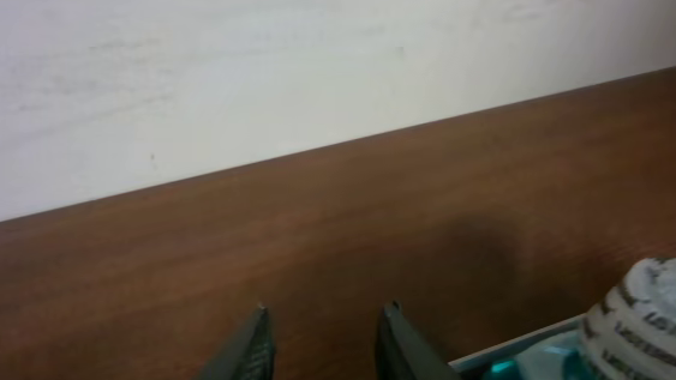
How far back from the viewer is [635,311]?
0.322 ft

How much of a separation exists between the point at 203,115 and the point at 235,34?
0.09 m

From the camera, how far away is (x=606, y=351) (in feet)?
0.35

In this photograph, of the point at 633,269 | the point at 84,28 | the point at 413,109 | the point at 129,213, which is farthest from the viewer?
the point at 413,109

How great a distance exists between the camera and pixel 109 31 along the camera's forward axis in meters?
0.30

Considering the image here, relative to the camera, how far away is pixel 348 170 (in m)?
0.42

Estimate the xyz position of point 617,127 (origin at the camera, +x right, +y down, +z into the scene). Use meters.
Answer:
(0.340, -0.076, 0.478)

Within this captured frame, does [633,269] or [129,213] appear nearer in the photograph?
[633,269]

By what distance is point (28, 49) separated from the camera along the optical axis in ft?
0.95

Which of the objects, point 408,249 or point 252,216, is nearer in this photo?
point 408,249

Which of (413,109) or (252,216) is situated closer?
(252,216)

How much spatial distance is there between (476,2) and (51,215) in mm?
483

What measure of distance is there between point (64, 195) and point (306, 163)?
0.24m

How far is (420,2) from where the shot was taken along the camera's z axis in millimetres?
387

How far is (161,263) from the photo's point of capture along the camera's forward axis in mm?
329

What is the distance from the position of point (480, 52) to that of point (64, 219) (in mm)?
477

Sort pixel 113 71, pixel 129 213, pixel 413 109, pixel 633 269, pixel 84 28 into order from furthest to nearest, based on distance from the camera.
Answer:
pixel 413 109 > pixel 129 213 > pixel 113 71 > pixel 84 28 > pixel 633 269

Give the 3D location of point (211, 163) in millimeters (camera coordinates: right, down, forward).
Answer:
(-135, -28, 413)

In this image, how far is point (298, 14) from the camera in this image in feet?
1.15

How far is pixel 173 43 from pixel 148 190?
6.15 inches

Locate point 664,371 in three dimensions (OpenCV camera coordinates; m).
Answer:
(0.078, 0.043, 0.095)

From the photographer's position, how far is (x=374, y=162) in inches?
16.99

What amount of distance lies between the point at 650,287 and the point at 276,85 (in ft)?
1.12
